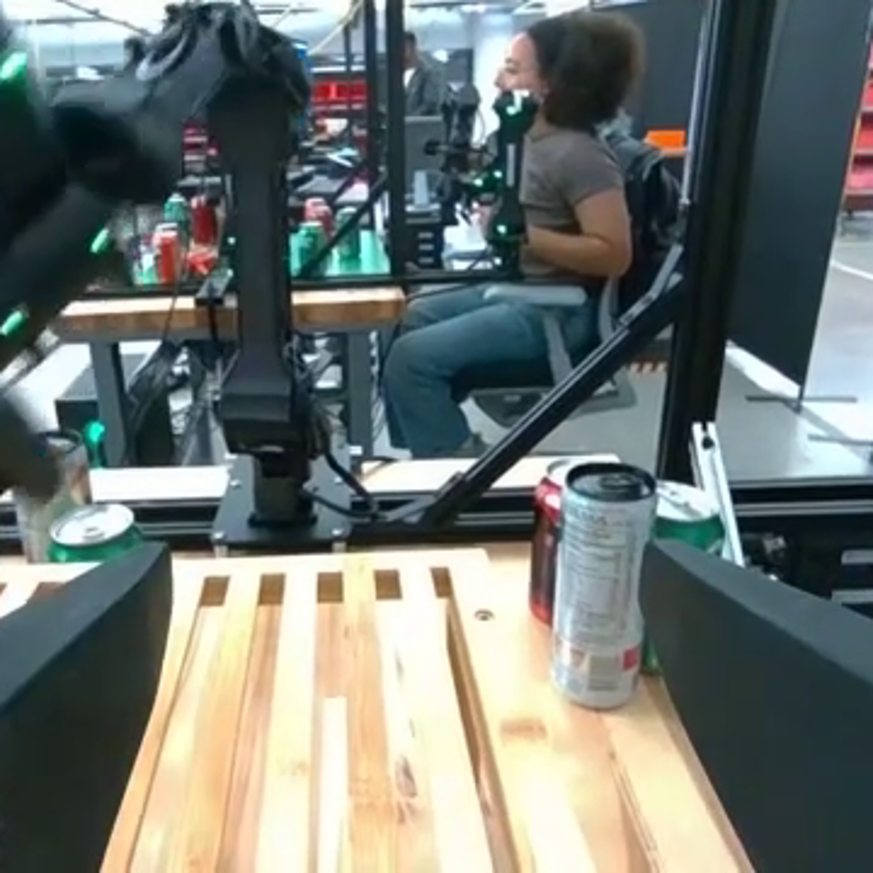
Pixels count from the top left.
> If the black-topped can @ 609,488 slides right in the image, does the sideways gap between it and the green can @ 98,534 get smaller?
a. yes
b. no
b
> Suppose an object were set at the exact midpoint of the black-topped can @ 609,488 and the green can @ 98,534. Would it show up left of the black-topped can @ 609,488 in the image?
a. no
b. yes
b
